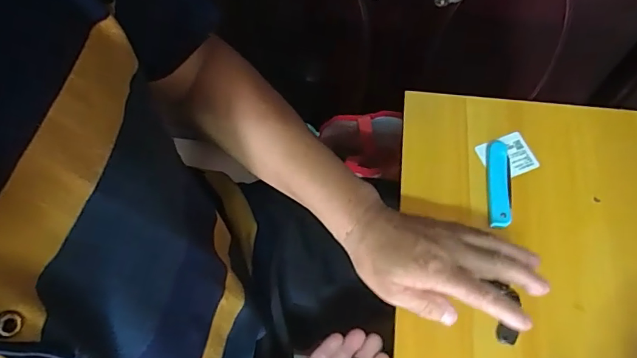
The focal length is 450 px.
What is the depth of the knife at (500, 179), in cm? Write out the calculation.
Edge pixels: (496, 140), (500, 228)
True size across the line of sight: about 9.5 cm
Size in pixels = sqrt((500 - 496)^2 + (228 - 140)^2) = 88 px
Depth = focal length * true size / size in pixels = 450 * 9.5 / 88 = 48.6 cm
